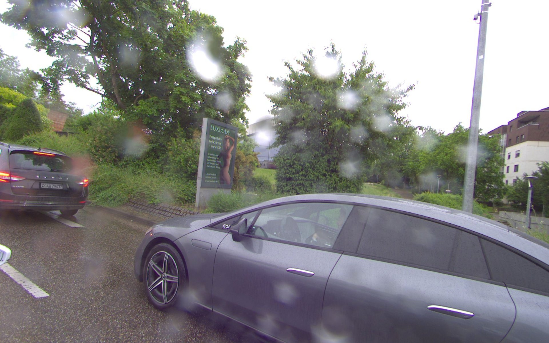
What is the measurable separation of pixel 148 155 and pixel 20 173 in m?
5.45

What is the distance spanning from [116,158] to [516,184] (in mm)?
62133

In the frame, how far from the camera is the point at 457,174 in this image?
1483 inches

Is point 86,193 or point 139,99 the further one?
point 139,99

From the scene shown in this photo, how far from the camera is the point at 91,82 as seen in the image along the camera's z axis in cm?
1511

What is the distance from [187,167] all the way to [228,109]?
479cm

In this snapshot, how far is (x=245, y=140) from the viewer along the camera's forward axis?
80.8 ft

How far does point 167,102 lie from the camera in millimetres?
11256

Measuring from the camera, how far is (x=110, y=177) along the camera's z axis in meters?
9.74

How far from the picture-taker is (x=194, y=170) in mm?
9675

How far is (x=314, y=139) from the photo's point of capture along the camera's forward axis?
291 inches

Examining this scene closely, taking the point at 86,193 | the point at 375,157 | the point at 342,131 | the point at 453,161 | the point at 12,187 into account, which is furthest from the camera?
the point at 453,161

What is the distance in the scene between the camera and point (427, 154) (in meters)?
41.7

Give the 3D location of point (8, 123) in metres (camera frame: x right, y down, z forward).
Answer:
(-19.86, -3.99, 20.98)

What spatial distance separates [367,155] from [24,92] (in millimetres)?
55954

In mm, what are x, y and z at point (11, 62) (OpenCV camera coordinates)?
(-40340, -17121, 43077)

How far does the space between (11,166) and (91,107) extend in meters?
10.8

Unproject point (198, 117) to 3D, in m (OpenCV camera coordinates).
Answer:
(-2.96, -2.29, 10.79)

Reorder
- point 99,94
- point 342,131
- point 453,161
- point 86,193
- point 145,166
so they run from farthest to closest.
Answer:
1. point 453,161
2. point 99,94
3. point 145,166
4. point 342,131
5. point 86,193

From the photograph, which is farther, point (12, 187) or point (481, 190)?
point (481, 190)

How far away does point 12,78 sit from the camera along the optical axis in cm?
4060

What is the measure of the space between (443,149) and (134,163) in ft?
134
